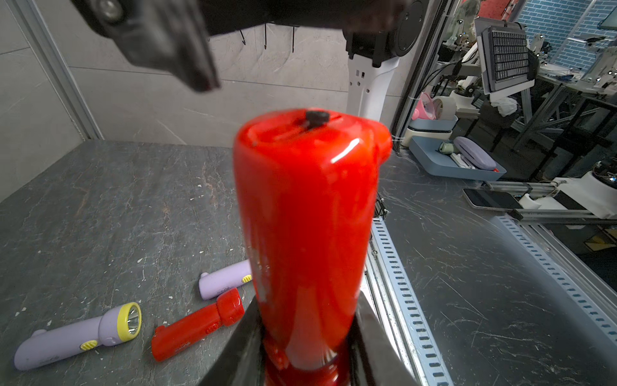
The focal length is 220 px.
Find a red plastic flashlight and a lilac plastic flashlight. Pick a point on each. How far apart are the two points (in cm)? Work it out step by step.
Red plastic flashlight: pixel (172, 338), depth ≈ 29.8 cm
Lilac plastic flashlight: pixel (112, 328), depth ≈ 29.0 cm
Gap in the image plane ≈ 7.8 cm
Depth gap = 29.8 − 29.0 = 0.8 cm
Distance = √(gap in the image plane² + depth gap²) = √(7.8² + 0.8²) = 7.8 cm
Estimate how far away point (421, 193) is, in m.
0.632
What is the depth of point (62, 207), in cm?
46.7
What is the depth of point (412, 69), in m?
0.674
